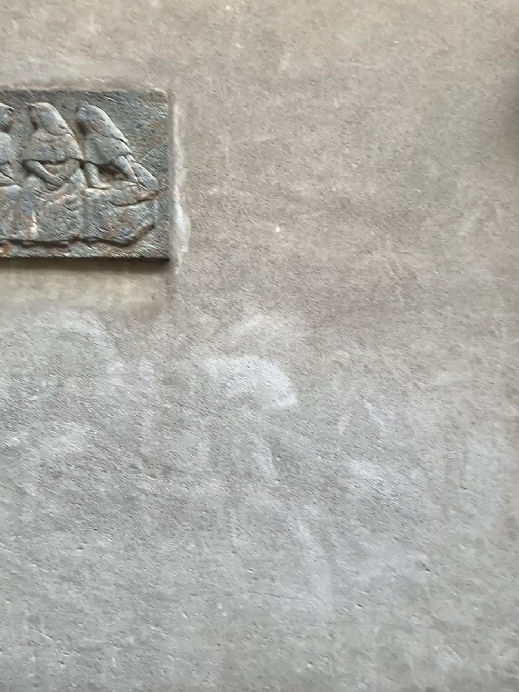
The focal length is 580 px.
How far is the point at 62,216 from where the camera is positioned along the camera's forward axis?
1.97 m

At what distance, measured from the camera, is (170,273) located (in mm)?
2014

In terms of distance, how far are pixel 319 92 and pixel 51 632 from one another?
210cm

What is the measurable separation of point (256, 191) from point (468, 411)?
1.08 meters

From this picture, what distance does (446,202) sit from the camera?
208 centimetres

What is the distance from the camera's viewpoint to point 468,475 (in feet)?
6.64

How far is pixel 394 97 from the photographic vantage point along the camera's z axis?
2086mm

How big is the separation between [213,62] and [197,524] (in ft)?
5.36

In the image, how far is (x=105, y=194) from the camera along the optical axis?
1976mm

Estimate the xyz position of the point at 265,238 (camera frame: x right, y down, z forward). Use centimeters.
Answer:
(2, -36, 204)

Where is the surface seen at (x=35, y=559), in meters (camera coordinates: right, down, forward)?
(-0.76, 0.76, 1.97)

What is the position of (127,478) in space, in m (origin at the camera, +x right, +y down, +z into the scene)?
(-0.45, 0.48, 1.99)

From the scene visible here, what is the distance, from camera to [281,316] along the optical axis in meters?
2.03

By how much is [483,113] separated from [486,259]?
1.76 feet

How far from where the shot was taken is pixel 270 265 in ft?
6.68

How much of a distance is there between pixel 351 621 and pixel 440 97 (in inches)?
74.2

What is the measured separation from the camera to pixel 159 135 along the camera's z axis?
2027mm

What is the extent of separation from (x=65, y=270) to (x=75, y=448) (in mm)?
617
